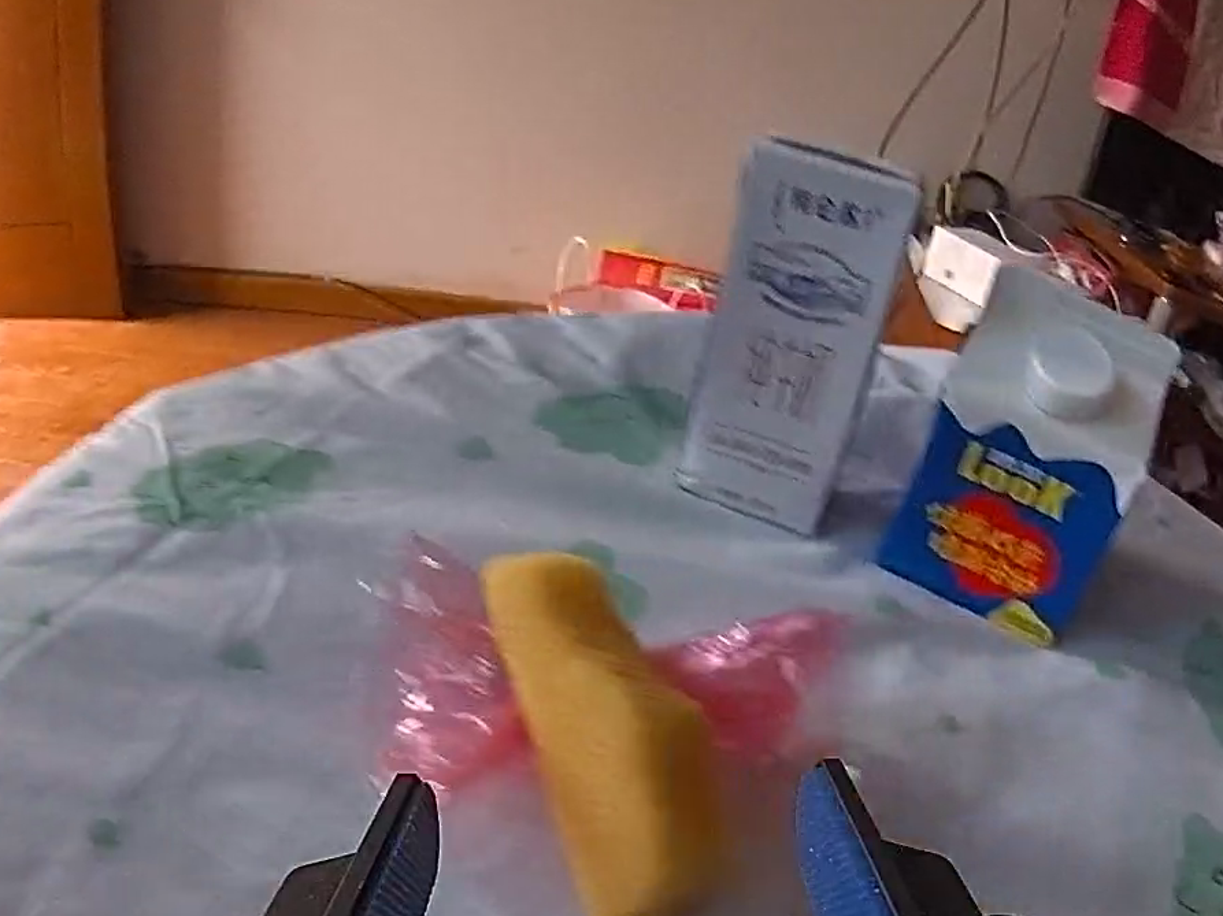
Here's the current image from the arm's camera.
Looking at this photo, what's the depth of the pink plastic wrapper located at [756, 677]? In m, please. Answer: 0.204 metres or so.
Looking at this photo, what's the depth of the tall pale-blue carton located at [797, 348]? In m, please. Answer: 0.264 metres or so.
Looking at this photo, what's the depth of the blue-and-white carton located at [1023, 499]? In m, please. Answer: 0.255 metres or so.
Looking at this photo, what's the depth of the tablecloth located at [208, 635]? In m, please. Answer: 0.218 metres or so.
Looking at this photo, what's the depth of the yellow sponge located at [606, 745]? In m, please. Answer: 0.166 metres or so.
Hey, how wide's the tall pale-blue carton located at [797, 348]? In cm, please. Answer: 5.6 centimetres, roughly.
